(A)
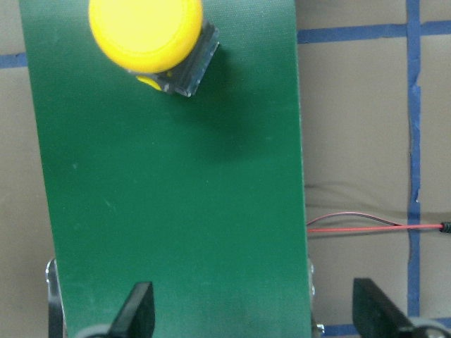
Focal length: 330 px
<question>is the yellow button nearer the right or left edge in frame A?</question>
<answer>Left</answer>
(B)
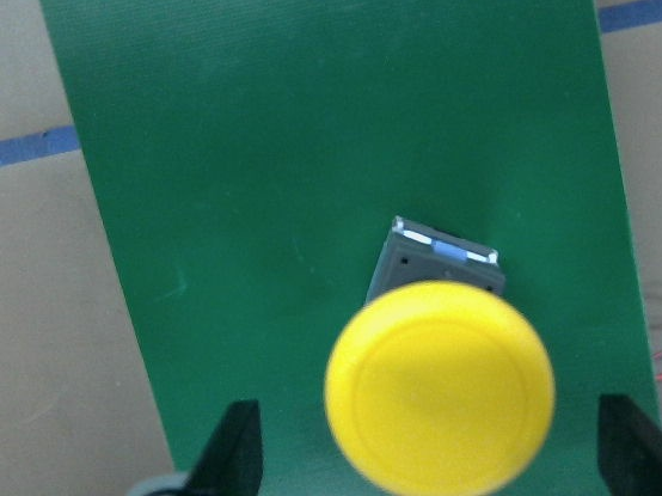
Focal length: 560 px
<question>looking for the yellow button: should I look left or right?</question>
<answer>Right</answer>
